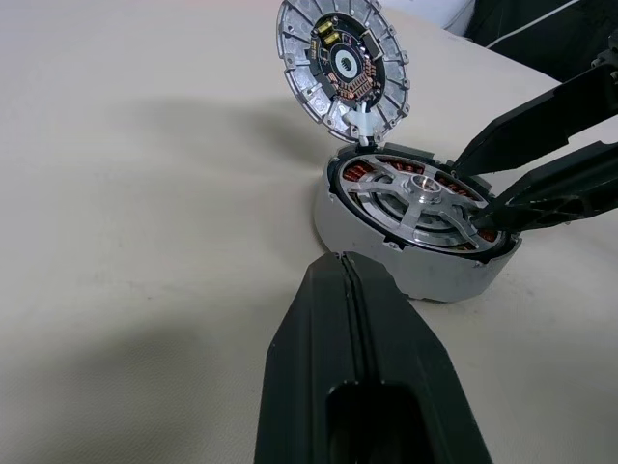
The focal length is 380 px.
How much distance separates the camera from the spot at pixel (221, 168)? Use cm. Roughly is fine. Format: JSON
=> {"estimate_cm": 20}
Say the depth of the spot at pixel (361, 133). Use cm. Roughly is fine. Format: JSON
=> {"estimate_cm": 20}
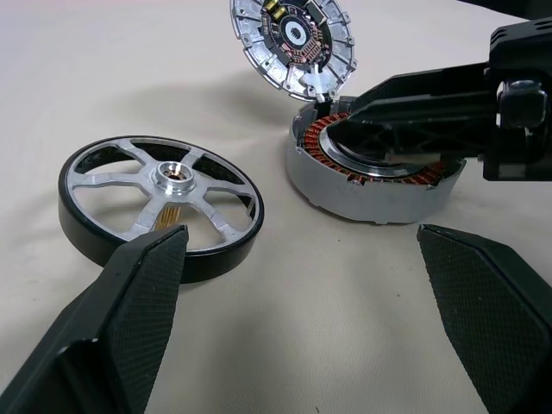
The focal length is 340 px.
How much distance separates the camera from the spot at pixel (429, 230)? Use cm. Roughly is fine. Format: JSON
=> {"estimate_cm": 10}
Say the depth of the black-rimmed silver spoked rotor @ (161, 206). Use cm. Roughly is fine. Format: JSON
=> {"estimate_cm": 13}
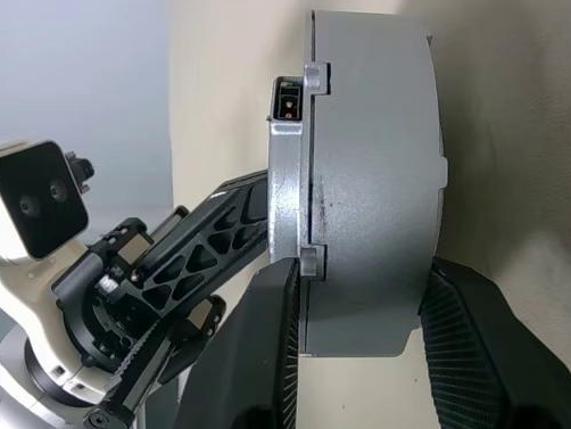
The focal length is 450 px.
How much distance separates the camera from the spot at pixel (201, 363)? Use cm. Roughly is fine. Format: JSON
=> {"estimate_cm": 7}
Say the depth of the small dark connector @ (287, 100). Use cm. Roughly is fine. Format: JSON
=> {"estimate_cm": 10}
